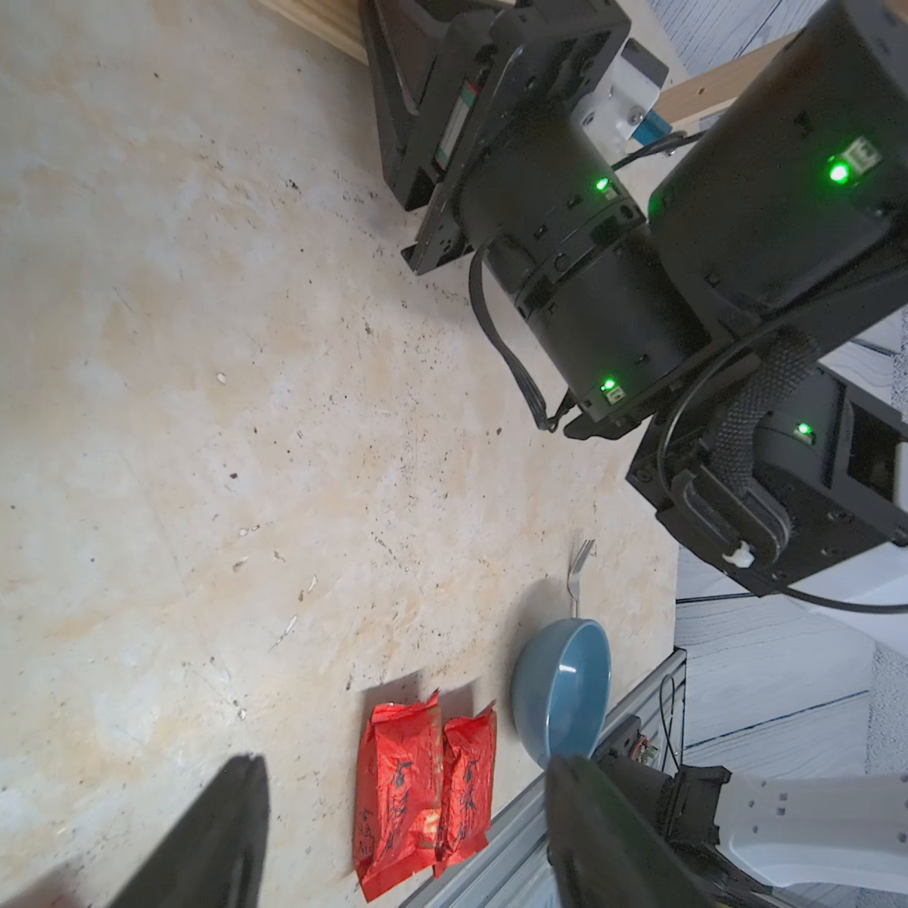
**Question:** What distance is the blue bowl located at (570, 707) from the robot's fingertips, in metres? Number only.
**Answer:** 0.390

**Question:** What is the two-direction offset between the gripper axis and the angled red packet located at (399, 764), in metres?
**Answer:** right by 0.003; down by 0.172

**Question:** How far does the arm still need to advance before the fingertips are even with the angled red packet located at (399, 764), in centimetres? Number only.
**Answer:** 12.4

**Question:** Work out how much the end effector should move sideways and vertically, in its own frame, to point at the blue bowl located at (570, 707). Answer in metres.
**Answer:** right by 0.150; down by 0.267

